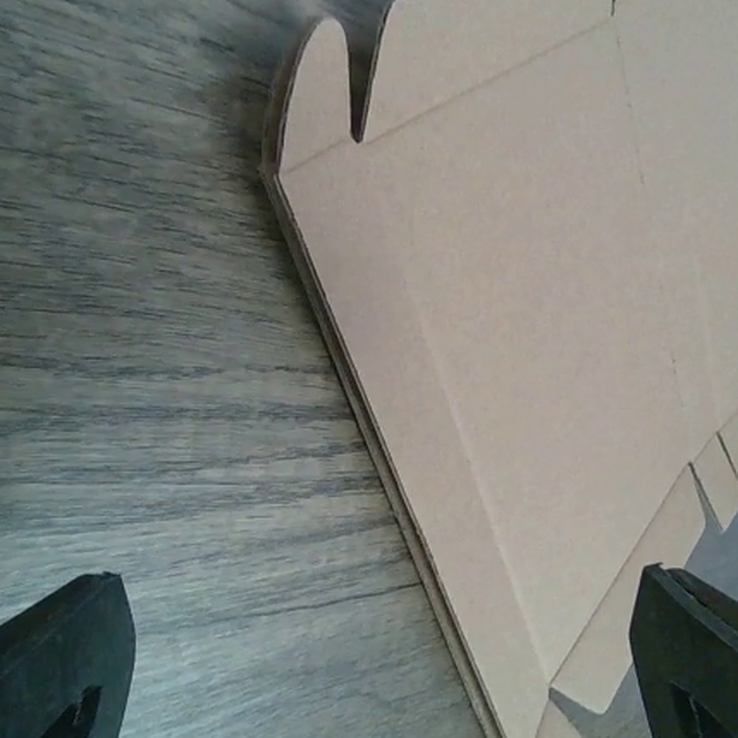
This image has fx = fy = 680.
Let me know the depth of the brown cardboard box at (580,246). Report lengths in mm.
=> 227 mm
You're looking through the wrist camera. How would you move to aim straight at the brown cardboard box? Report lengths in mm.
=> 68 mm right, 12 mm up
